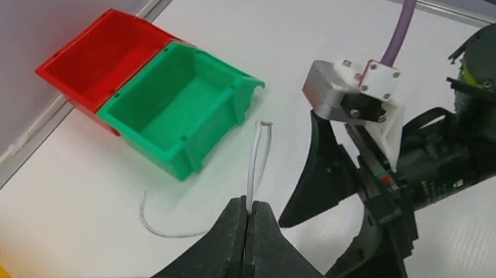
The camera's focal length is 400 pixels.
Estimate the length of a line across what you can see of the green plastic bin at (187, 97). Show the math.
True size ~ 13.1 cm
Edges: (145, 67), (222, 136)
Apparent size = sqrt((222 - 145)**2 + (136 - 67)**2) = 103 px
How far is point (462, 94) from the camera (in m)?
0.239
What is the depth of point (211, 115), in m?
0.468
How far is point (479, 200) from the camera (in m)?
0.479
